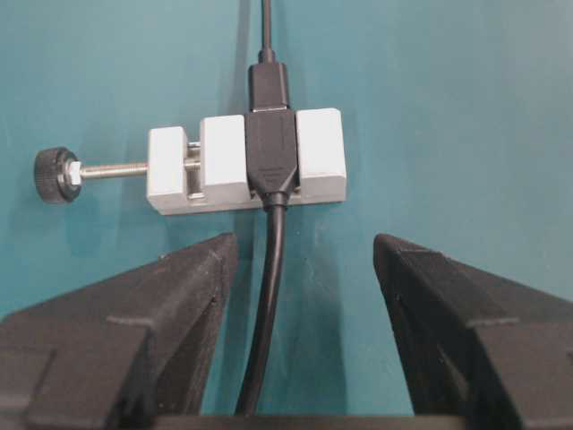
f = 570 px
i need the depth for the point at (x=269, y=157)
It's about 18.3 centimeters away.
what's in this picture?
Two dark gripper fingers reach in over a blue-green surface, where a white clamp with a screw knob holds a pair of black cable connectors joined end to end.
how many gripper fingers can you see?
There are two gripper fingers.
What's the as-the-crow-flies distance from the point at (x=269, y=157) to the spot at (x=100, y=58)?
Looks like 9.5 centimeters.
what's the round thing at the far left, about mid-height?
a black knurled knob on a screw
